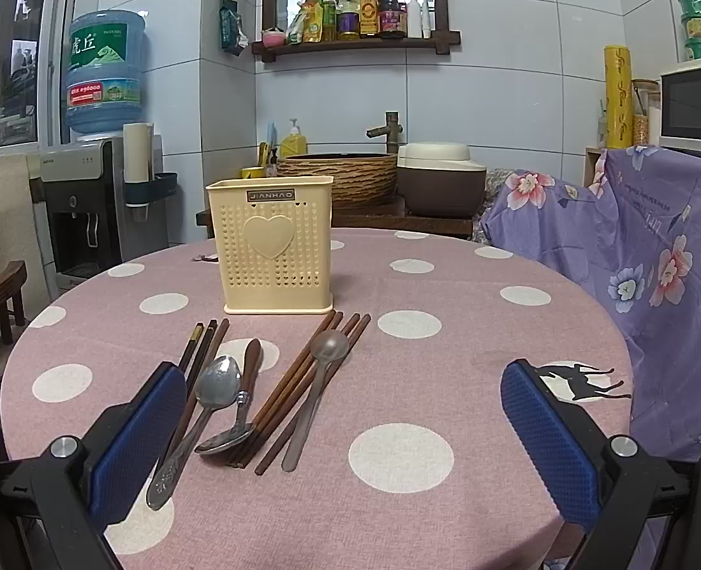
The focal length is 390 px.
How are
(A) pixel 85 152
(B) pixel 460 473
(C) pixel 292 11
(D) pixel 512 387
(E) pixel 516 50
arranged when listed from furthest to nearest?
(C) pixel 292 11, (E) pixel 516 50, (A) pixel 85 152, (B) pixel 460 473, (D) pixel 512 387

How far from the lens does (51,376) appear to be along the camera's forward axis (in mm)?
305

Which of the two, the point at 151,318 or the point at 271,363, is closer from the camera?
the point at 271,363

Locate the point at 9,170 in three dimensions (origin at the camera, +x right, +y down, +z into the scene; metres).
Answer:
(-1.034, -0.320, 0.812)

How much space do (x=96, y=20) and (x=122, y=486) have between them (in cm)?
125.5

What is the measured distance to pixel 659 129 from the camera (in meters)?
0.816

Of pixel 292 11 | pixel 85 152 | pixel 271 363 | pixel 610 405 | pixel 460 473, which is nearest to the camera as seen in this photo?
pixel 460 473

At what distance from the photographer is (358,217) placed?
1002 mm

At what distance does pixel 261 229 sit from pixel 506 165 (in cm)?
116.7

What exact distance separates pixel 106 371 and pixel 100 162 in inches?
31.21

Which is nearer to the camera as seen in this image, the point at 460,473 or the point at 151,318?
the point at 460,473

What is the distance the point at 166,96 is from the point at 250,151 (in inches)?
16.72

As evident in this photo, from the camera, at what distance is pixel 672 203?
671mm

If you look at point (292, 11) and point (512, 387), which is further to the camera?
point (292, 11)

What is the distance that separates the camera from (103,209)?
918 mm

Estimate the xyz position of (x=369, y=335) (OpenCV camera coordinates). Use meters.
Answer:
(0.020, 0.054, 0.415)

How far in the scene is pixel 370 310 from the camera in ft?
1.546

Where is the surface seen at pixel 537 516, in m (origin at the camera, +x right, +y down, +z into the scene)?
(0.112, 0.141, 0.187)

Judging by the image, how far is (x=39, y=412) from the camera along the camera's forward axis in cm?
25.2

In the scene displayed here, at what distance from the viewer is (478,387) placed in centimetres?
31.9

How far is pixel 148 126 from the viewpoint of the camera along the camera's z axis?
89.6cm

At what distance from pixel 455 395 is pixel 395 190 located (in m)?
0.931

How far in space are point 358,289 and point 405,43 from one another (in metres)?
1.057
